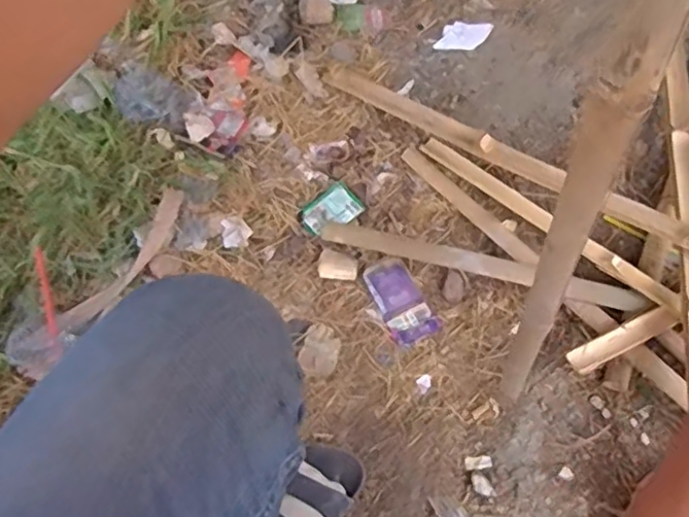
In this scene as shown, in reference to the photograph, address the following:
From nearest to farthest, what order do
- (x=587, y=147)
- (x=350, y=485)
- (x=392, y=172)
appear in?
(x=587, y=147) → (x=350, y=485) → (x=392, y=172)

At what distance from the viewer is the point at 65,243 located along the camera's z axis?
93.2 centimetres

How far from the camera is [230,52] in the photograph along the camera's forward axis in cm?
108.6

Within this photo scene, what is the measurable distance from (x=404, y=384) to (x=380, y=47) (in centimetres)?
58.4

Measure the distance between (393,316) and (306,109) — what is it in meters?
0.379

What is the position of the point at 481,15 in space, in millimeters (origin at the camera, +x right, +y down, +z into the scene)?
(244, -432, 1148)

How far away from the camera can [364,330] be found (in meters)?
0.913

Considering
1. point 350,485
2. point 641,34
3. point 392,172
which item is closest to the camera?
point 641,34

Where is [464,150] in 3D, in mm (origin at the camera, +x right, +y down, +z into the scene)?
(187, -167, 1002)

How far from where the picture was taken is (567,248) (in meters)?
0.465

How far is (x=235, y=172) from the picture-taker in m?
1.012

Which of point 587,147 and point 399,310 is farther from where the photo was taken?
point 399,310

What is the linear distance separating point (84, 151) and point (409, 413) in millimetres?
602

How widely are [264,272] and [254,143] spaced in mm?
225

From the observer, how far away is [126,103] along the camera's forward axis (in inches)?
40.49

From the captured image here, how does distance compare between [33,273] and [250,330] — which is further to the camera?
[33,273]

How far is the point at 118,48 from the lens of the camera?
42.43 inches

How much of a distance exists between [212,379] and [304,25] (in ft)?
2.689

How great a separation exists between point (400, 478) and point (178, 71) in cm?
71.5

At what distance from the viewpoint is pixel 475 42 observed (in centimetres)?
112.6

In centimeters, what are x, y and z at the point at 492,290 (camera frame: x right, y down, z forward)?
(21.7, 4.8, 94.3)

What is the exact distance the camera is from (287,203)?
3.279 ft

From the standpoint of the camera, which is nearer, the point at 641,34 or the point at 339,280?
the point at 641,34
